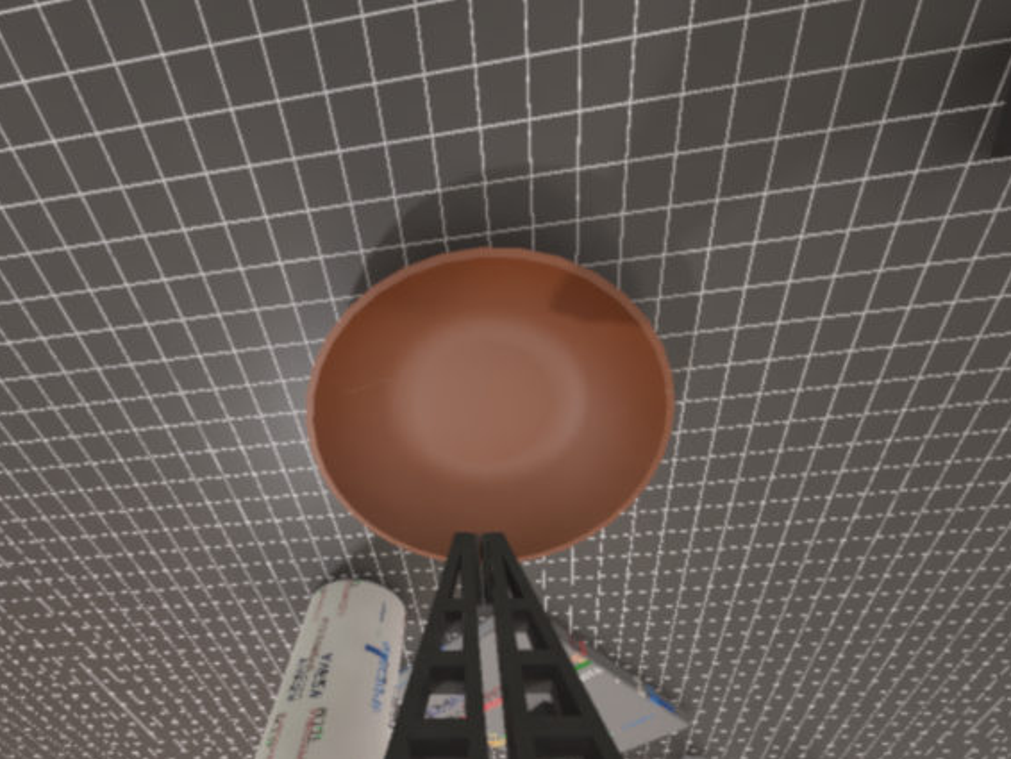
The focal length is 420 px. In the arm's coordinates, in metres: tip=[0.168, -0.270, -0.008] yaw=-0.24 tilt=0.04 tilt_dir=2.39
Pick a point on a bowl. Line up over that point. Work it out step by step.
Bowl: pixel (490, 402)
Going straight down, the gripper lands at: (472, 402)
Error right in the picture ≈ 0.008 m
Error up in the picture ≈ 0.000 m
Picture right, in the arm's axes = (cos(yaw), sin(yaw)) = (cos(-0.24), sin(-0.24)) = (0.971, -0.238)
Picture up, in the arm's axes = (-sin(yaw), cos(yaw)) = (0.238, 0.971)
Move = error right * picture right + error up * picture up = 0.008 * (0.971, -0.238) + 0.000 * (0.238, 0.971) = (0.008, -0.002) m
New position = tip + move = (0.168, -0.270) + (0.008, -0.002) = (0.176, -0.272) m
Distance to move = sqrt(0.008^2 + (-0.002)^2) = 0.008 m
Already lined up (within 0.02 m)? 0.008 < 0.02, so yes
